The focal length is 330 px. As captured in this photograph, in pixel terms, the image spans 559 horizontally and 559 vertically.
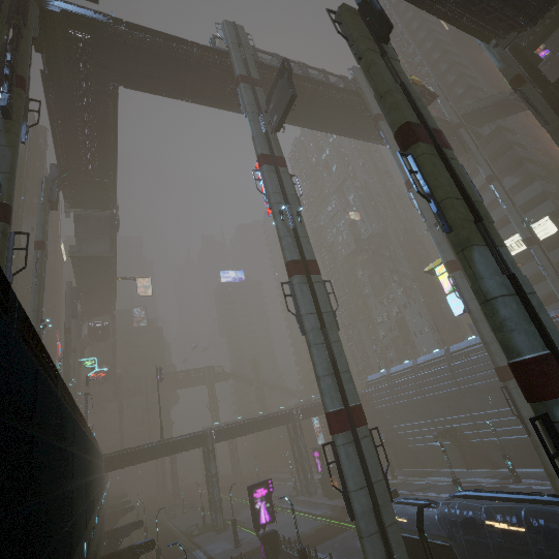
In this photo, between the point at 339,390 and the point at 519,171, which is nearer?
the point at 339,390

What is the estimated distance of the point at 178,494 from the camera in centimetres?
7097

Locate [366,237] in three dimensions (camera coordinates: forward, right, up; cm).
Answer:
(7134, 1909, 930)

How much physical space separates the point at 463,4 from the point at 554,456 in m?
23.1

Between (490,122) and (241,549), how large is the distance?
62.8 metres

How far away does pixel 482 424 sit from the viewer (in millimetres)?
38452

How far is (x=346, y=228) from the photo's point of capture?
7664 cm

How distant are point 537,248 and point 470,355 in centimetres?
1437

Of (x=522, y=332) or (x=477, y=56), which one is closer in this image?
(x=522, y=332)

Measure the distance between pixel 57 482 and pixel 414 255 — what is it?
240 ft

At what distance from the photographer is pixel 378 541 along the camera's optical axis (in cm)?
1518

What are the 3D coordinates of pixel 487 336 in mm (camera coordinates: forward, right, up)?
(25078, 16062, -4352)

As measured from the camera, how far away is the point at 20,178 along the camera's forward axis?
48839 mm

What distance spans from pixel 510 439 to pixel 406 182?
30.1m

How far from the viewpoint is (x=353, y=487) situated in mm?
15819

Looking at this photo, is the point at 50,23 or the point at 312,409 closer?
the point at 50,23

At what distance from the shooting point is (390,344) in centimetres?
7036

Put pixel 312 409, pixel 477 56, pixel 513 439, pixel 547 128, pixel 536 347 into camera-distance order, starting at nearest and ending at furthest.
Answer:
pixel 536 347 → pixel 547 128 → pixel 513 439 → pixel 312 409 → pixel 477 56

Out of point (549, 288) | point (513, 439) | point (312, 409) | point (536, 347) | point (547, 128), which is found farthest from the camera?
point (312, 409)

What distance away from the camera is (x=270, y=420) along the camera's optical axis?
165ft

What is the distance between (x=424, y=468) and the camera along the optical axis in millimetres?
46452

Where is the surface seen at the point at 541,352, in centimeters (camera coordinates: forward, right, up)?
(891, 723, -201)

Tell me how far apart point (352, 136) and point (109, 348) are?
6627 cm
